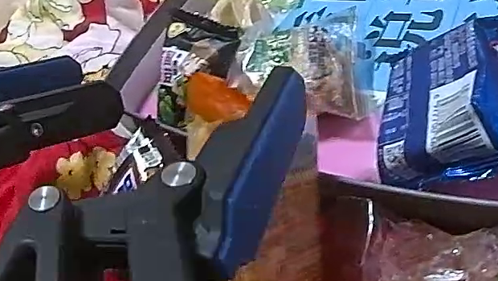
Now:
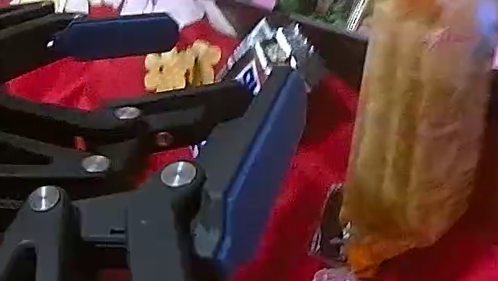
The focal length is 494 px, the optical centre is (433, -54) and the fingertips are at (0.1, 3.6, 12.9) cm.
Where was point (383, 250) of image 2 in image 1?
out of view
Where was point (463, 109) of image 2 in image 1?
[289, 215]
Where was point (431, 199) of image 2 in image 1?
out of view
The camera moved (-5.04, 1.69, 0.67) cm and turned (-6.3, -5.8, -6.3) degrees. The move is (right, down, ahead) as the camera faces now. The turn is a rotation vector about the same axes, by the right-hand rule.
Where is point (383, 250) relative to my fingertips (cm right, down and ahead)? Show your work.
Match in image 1: out of view, so can't triangulate
Estimated depth ~ 13.1 cm
Right of the camera ~ -1.6 cm
Down from the camera ~ 9.4 cm
Offset = (right, down, depth) - fingertips = (-1.6, 9.4, 13.1) - (0.1, 3.6, 12.9) = (-1.7, 5.8, 0.2) cm
Between the fingers? no
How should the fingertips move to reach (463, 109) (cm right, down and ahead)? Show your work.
Match in image 1: (289, 215)
Lens distortion: too large to triangulate
Estimated depth ~ 13.7 cm
Right of the camera ~ 0.9 cm
Down from the camera ~ 4.7 cm
Offset = (right, down, depth) - fingertips = (0.9, 4.7, 13.7) - (0.1, 3.6, 12.9) = (0.8, 1.1, 0.8) cm
Between the fingers? maybe
